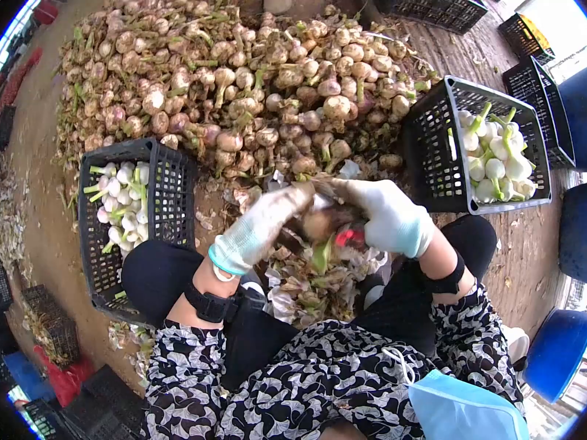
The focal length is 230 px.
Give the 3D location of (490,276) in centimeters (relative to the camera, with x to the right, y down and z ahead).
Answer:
(67.3, 20.4, 53.5)

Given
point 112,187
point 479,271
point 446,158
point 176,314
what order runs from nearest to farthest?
1. point 176,314
2. point 479,271
3. point 446,158
4. point 112,187

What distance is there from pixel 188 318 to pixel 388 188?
0.277m

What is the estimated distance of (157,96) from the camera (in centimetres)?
42.8

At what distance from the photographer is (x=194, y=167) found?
0.609 meters

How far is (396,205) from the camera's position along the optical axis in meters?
0.220

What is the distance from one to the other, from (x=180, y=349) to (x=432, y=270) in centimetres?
32.1

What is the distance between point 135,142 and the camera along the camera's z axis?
15.64 inches

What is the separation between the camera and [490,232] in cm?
30.0

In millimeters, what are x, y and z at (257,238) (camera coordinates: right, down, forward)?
(-38, 19, 237)

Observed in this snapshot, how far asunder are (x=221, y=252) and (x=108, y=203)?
51.7cm

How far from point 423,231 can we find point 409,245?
2.2 cm

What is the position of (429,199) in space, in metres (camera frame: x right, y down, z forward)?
(0.343, -0.050, 0.495)

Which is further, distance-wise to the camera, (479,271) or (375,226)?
(479,271)

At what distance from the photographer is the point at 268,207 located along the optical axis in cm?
24.1

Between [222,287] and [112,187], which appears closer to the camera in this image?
[222,287]

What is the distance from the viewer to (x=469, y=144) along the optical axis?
1.281 feet

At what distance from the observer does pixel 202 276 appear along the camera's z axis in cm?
23.9

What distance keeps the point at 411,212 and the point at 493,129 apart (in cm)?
46.9

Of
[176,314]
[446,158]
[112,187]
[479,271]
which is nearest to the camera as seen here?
[176,314]

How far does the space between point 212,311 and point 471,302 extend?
1.072ft

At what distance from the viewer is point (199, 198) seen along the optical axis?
0.620m
